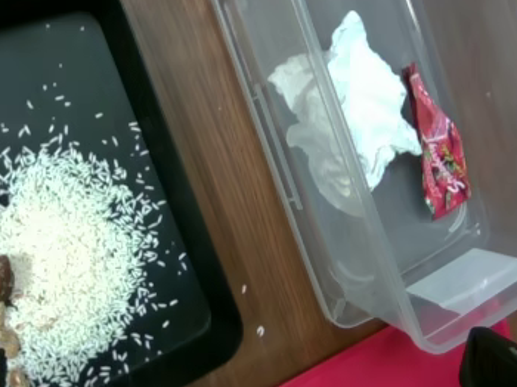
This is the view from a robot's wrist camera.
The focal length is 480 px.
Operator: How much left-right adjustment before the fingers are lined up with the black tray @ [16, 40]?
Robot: Left: 0.144 metres.
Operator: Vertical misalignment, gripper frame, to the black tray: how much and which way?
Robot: Up: 0.018 metres.
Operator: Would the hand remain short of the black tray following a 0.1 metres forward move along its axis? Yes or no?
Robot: Yes.
